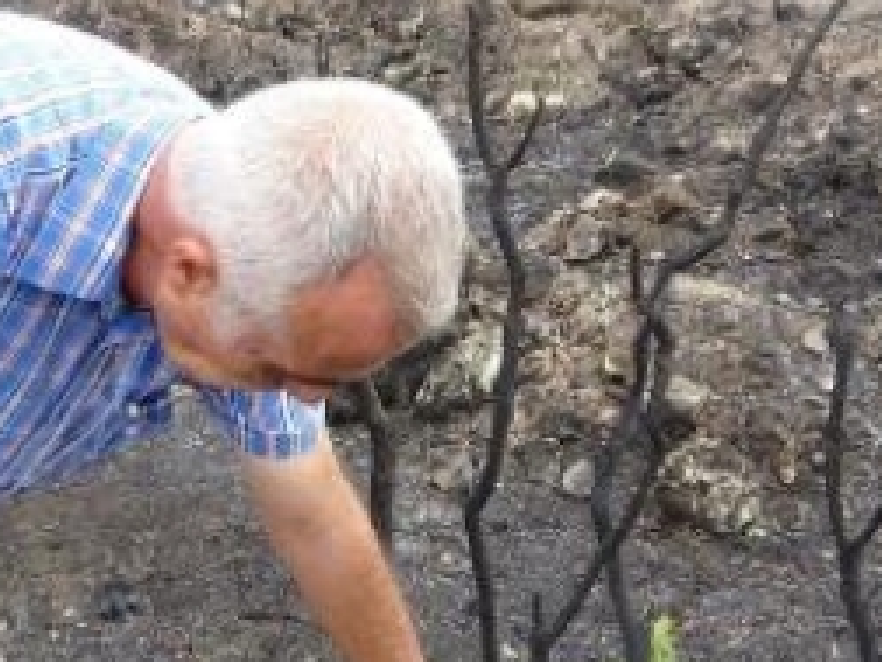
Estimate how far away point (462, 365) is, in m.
4.121
